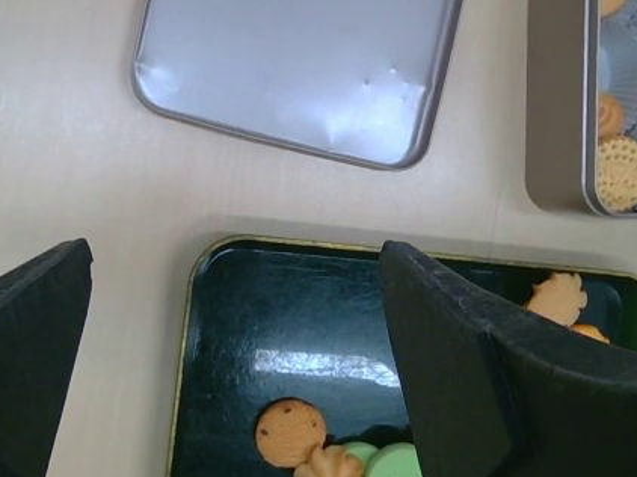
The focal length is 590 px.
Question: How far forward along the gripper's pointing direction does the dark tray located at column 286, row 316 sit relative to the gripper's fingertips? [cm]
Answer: 8.3 cm

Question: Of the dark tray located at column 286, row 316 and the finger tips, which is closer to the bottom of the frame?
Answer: the dark tray located at column 286, row 316

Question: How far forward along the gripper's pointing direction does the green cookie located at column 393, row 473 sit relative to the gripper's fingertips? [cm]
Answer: 0.7 cm

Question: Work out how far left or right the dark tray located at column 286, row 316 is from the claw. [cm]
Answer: right by 2.3 cm

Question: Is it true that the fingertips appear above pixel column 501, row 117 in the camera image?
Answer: no

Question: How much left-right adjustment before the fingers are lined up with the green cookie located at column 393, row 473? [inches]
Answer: right by 3.4 in

